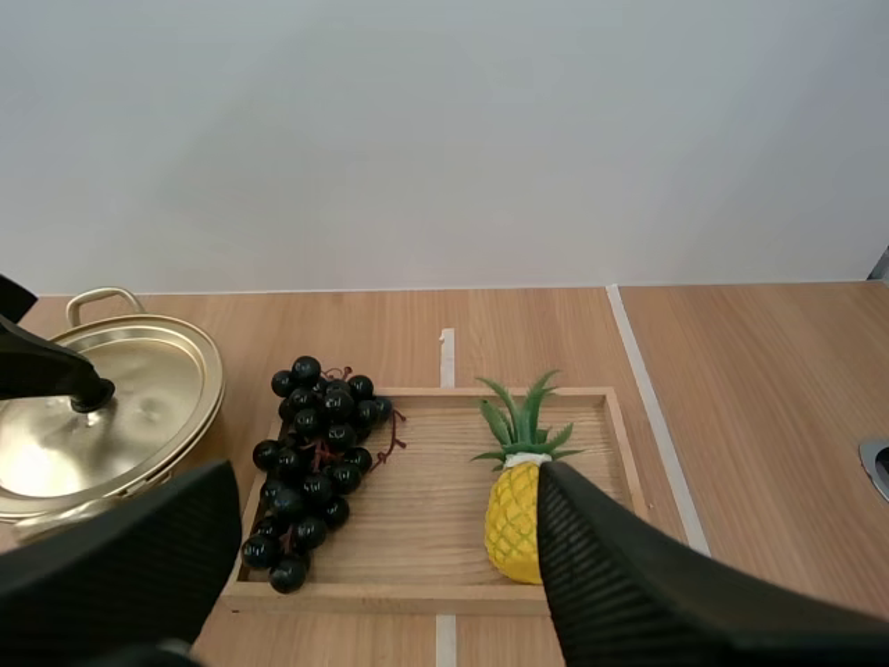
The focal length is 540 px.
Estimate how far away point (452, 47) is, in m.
0.39
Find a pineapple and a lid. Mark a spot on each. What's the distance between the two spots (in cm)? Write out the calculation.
Pineapple: at (525, 445), depth ≈ 33.8 cm
Lid: at (65, 457), depth ≈ 32.4 cm
Difference across the image ≈ 28.1 cm
Depth difference = 33.8 - 32.4 = 1.4 cm
Distance = √(difference across the image² + depth difference²) = √(28.1² + 1.4²) = 28.1 cm
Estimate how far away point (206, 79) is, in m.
0.40
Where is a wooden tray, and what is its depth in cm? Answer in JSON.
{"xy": [409, 555], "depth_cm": 34.2}
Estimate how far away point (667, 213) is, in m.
0.48
